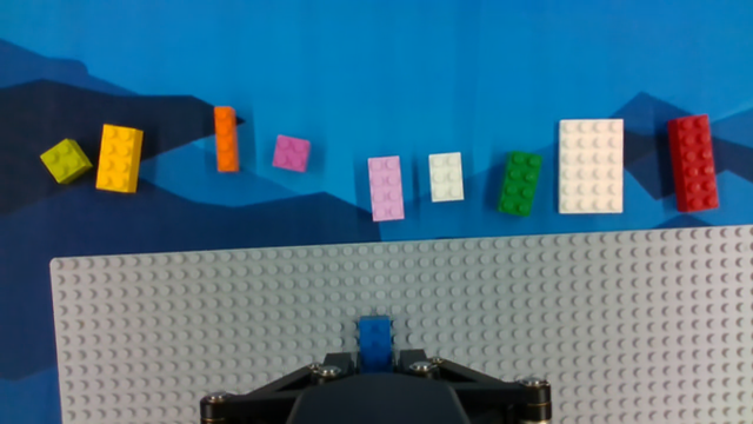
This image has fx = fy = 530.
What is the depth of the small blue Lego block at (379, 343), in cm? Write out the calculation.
Real size ≈ 1.7 cm
Opposite edges: (359, 345), (392, 343)
Apparent size = √((392 − 359)² + (345 − 343)²) = 33 px
Distance from the camera = focal length × real size ÷ apparent size = 530 × 1.7 ÷ 33 = 27.3 cm
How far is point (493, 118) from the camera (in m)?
0.281
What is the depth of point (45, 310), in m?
0.283
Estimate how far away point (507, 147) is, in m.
0.281
